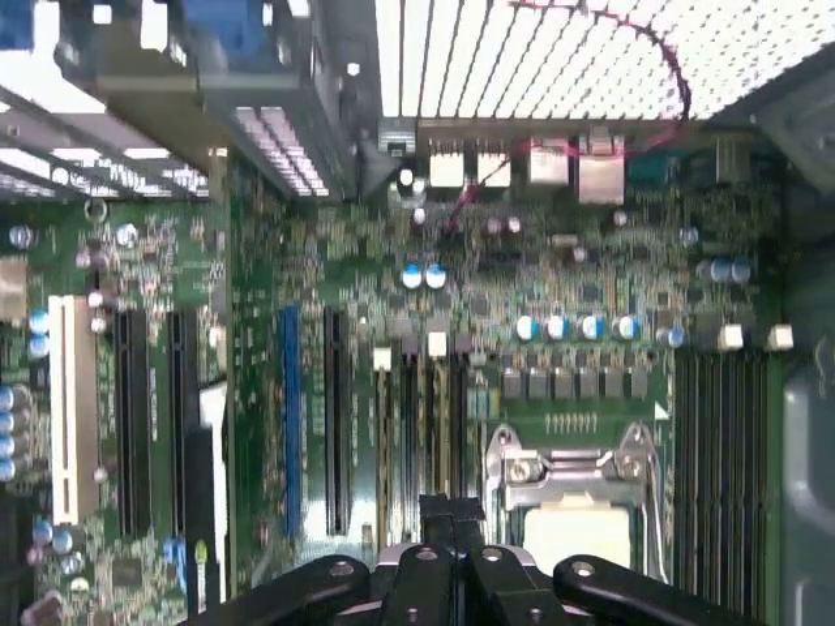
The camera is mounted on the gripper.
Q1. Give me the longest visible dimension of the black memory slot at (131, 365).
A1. About 3.5 inches.

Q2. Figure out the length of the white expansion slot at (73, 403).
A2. About 3.4 inches.

